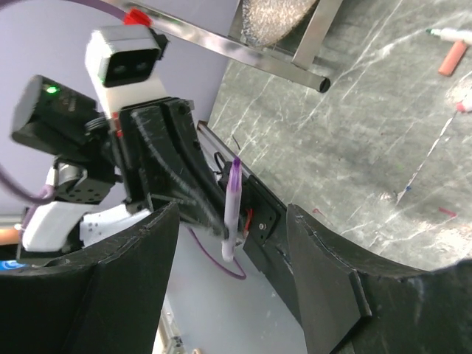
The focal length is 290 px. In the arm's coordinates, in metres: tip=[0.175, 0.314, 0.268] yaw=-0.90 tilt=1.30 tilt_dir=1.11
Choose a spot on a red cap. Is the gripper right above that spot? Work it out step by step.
Red cap: pixel (135, 18)
Where the gripper would land: (451, 220)
Offset right in the picture ~ -0.072 m
Offset up in the picture ~ 0.145 m
Picture right, in the arm's axes = (cos(yaw), sin(yaw)) = (cos(-0.90), sin(-0.90)) = (0.622, -0.783)
Picture up, in the arm's axes = (-sin(yaw), cos(yaw)) = (0.783, 0.622)
Move = offset right * picture right + offset up * picture up = -0.072 * (0.622, -0.783) + 0.145 * (0.783, 0.622) = (0.069, 0.147) m
New position = tip + move = (0.175, 0.314) + (0.069, 0.147) = (0.244, 0.461) m
Length of the move = sqrt(0.069**2 + 0.147**2) = 0.162 m
Lined up (within 0.02 m)? 0.162 >= 0.02, so no
